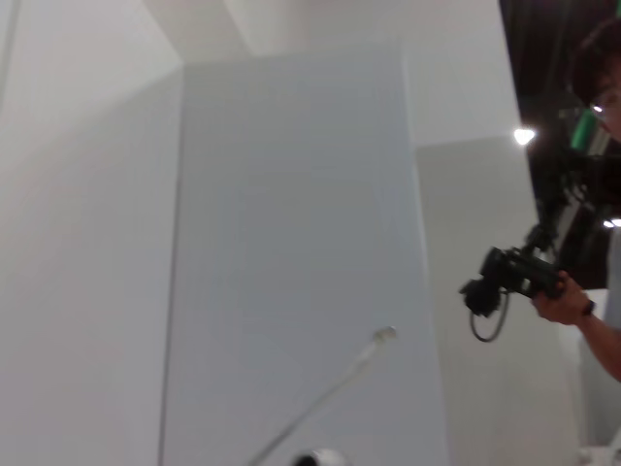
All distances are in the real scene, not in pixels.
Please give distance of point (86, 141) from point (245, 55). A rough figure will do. 1.0 metres
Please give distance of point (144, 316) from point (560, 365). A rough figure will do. 1.5 metres
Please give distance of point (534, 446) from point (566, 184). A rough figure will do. 0.9 metres
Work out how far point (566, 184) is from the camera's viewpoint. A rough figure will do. 1.3 metres
